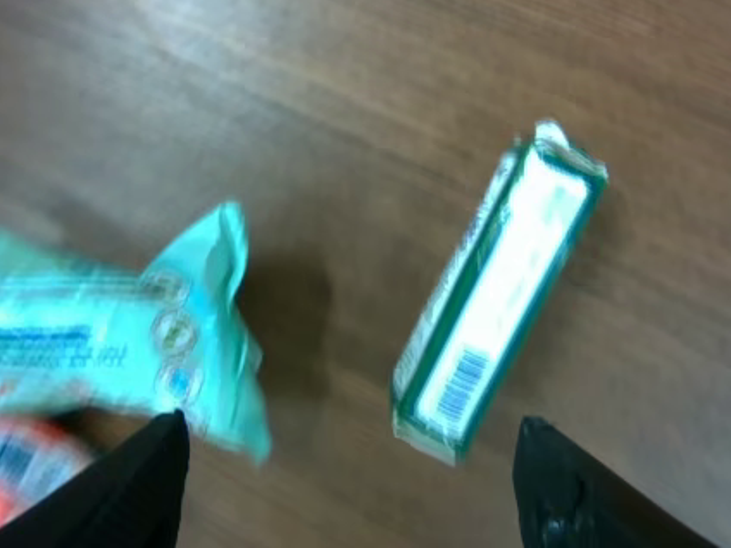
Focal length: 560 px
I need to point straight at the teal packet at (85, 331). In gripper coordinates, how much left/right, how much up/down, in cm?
Shift 8.2 cm left and 2.7 cm down.
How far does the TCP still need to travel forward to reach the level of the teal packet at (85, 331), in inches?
The teal packet at (85, 331): 2.8 in.
